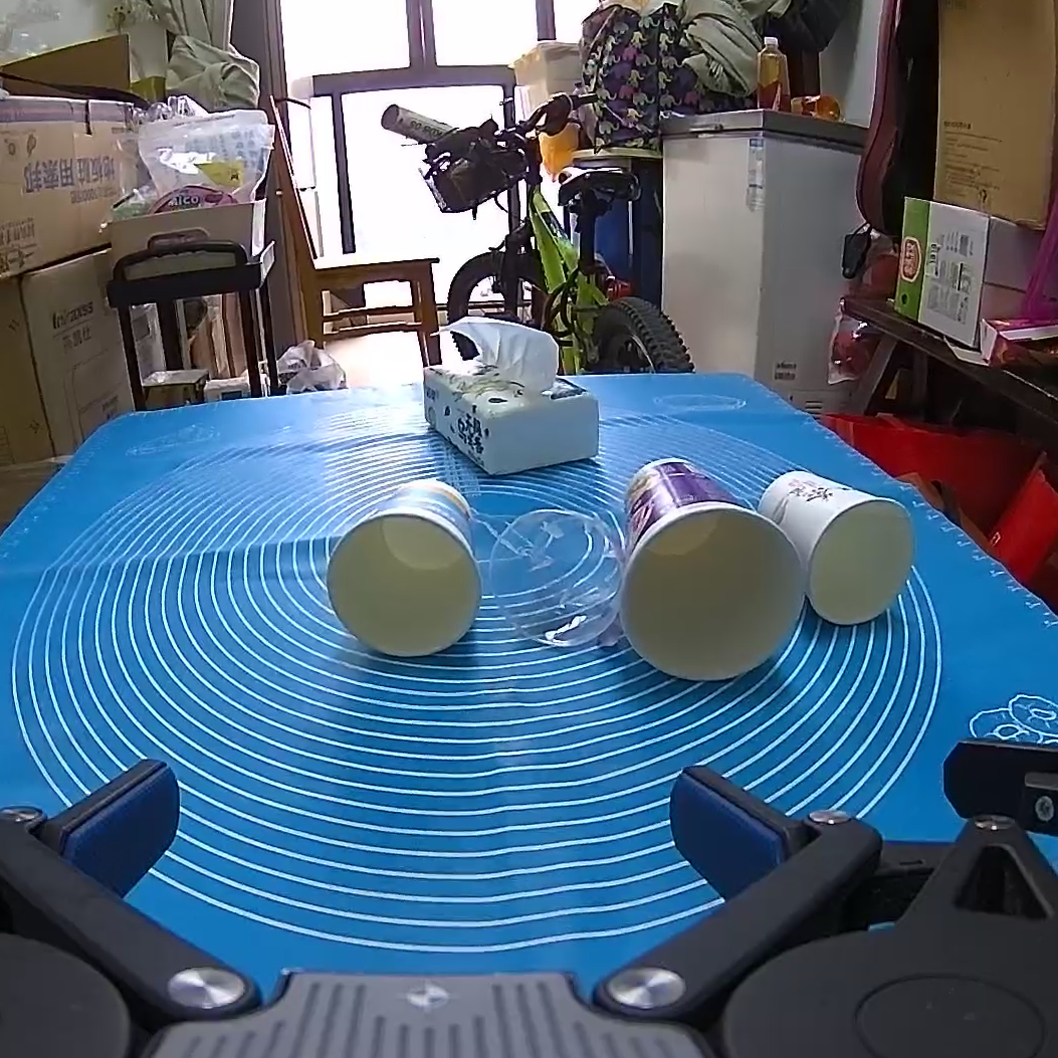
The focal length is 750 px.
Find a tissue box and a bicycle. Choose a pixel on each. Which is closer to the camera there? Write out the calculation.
Tissue box: pixel (508, 430), depth ≈ 51.1 cm
Bicycle: pixel (548, 257), depth ≈ 139.0 cm
Compare the depths: 51.1 < 139.0
Closer to the camera: tissue box
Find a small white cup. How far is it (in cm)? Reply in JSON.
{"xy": [855, 539], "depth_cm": 32.8}
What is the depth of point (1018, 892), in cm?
6.6
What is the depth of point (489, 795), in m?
0.275
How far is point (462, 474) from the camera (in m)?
0.534
